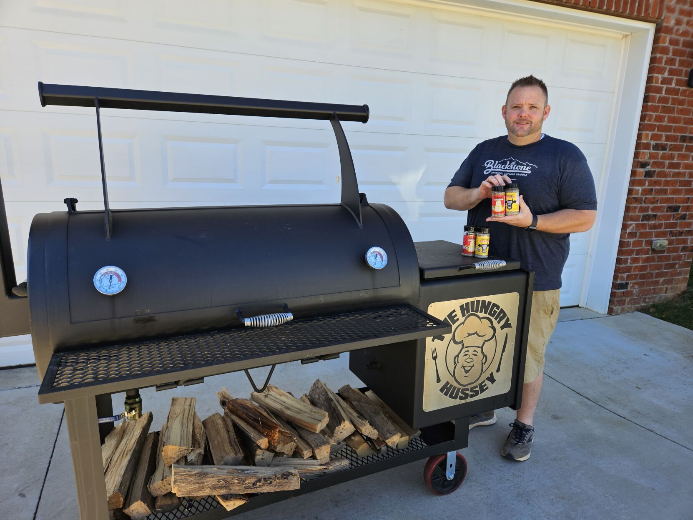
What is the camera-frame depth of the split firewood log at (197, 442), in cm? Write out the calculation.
Opposite edges: (196, 414), (188, 464)
Real size across the view: about 19.7 cm
Size in the image = sqrt((196 - 188)^2 + (464 - 414)^2) = 51 px
Focal length: about 440 px
Depth = focal length * real size / size in the image = 440 * 19.7 / 51 = 170.0 cm
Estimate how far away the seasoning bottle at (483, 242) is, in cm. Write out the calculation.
Opposite edges: (483, 226), (481, 258)
Real size across the view: about 13.5 cm
Size in the image = sqrt((483 - 481)^2 + (258 - 226)^2) = 32 px
Depth = focal length * real size / size in the image = 440 * 13.5 / 32 = 185.6 cm
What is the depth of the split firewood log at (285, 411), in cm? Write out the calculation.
Opposite edges: (254, 391), (325, 427)
Real size across the view: about 34.5 cm
Size in the image = sqrt((325 - 254)^2 + (427 - 391)^2) = 80 px
Depth = focal length * real size / size in the image = 440 * 34.5 / 80 = 189.8 cm
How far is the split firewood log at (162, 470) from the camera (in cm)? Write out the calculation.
Opposite edges: (163, 423), (165, 494)
Real size across the view: about 24.3 cm
Size in the image = sqrt((165 - 163)^2 + (494 - 423)^2) = 71 px
Depth = focal length * real size / size in the image = 440 * 24.3 / 71 = 150.6 cm
